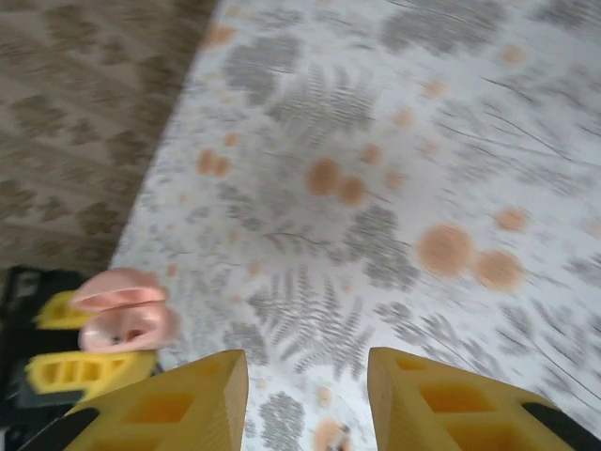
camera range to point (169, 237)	21.4 inches
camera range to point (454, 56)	12.5 inches
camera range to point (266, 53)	19.2 inches
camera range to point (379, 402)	3.2 inches
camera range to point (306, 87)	16.7 inches
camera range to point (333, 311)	13.5 inches
